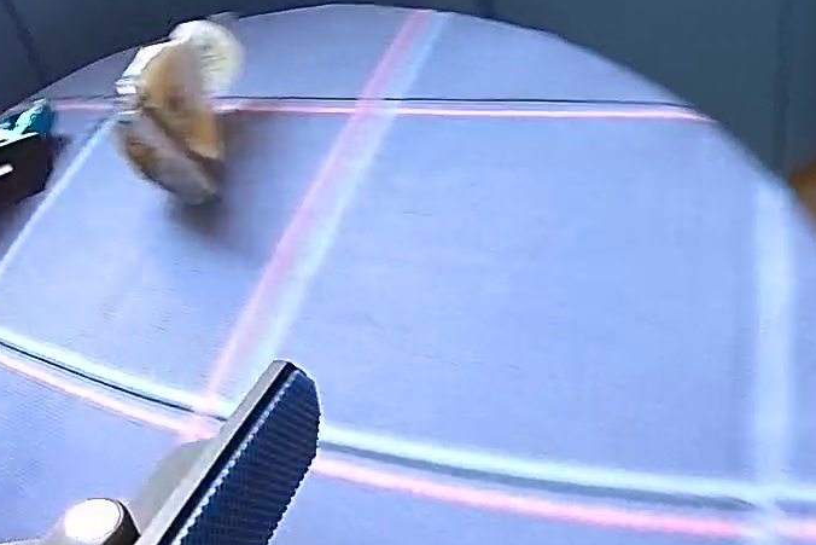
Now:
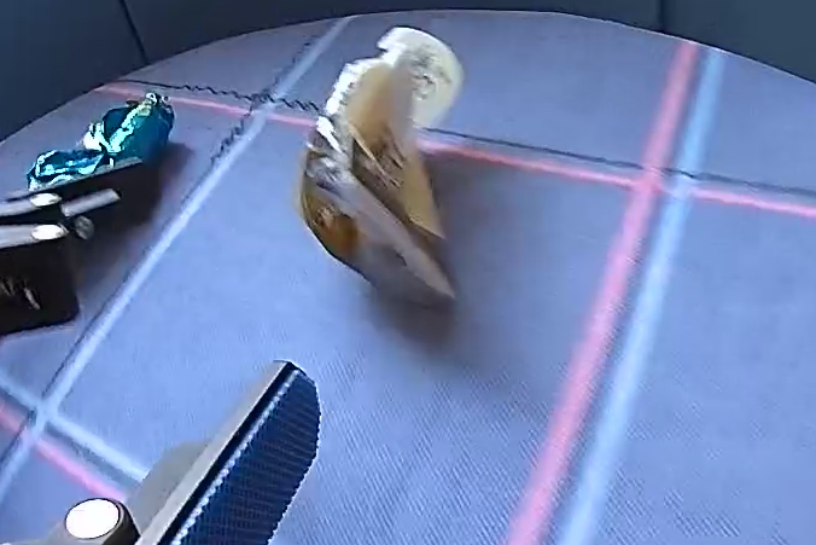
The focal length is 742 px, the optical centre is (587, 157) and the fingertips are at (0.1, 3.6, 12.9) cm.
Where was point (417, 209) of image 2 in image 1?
[199, 141]
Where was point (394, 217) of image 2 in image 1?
[178, 146]
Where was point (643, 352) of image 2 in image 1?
[339, 218]
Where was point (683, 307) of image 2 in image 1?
[369, 186]
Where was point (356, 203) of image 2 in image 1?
[153, 138]
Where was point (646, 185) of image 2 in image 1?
[361, 110]
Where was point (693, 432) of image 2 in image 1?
[359, 264]
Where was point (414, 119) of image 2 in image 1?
[209, 87]
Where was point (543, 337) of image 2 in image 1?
[273, 214]
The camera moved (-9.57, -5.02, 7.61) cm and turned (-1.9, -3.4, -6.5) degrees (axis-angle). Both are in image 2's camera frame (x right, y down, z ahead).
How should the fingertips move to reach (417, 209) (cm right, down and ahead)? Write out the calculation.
Same point in image 1: (199, 141)
Lens distortion: too large to triangulate
Depth: about 22.1 cm
Right of the camera = (x - centre x) * depth / focal length = (417 - 587) * 22.1 / 742 = -5.1 cm
Down from the camera = (y - centre y) * depth / focal length = (209 - 157) * 22.1 / 742 = 1.5 cm
From the fingertips = (right, down, depth) - fingertips = (-5.1, 1.5, 22.1) - (0.1, 3.6, 12.9) = (-5.2, -2.1, 9.2) cm
Would the fingertips close on that exact spot? no
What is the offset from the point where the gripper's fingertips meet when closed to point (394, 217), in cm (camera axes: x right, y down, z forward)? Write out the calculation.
Same point in image 1: (178, 146)
Lens distortion: too large to triangulate
Depth: about 19.2 cm
Right of the camera = (x - centre x) * depth / focal length = (394 - 587) * 19.2 / 742 = -5.0 cm
Down from the camera = (y - centre y) * depth / focal length = (217 - 157) * 19.2 / 742 = 1.6 cm
From the fingertips = (right, down, depth) - fingertips = (-5.0, 1.6, 19.2) - (0.1, 3.6, 12.9) = (-5.1, -2.0, 6.3) cm
Would the fingertips close on that exact spot? no
